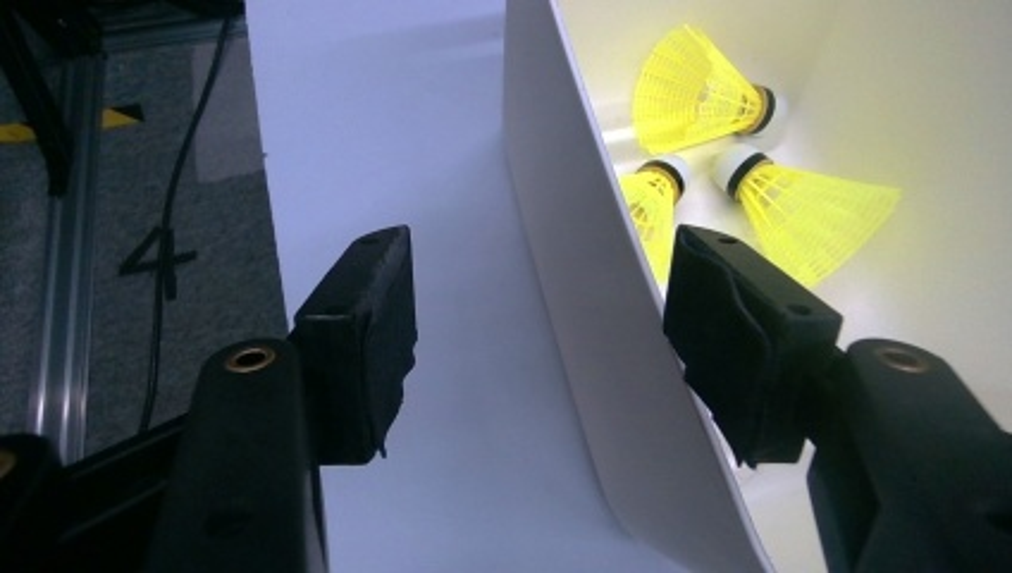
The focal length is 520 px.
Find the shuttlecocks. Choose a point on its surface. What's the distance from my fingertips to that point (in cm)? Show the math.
Where the fingertips would meet: at (528, 264), depth ≈ 10.8 cm
Shuttlecocks: at (698, 91), depth ≈ 25.5 cm
Ahead = object depth - fingertip depth = 25.5 - 10.8 = 14.7 cm
Right of the fingertips ≈ 9.0 cm
Down from the fingertips ≈ -9.2 cm
Distance = √(ahead² + right² + down²) = √(14.7² + 9.0² + (-9.2)²) = 19.5 cm
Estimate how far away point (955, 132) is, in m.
0.215
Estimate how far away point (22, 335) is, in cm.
88.4
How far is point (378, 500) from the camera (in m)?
0.233
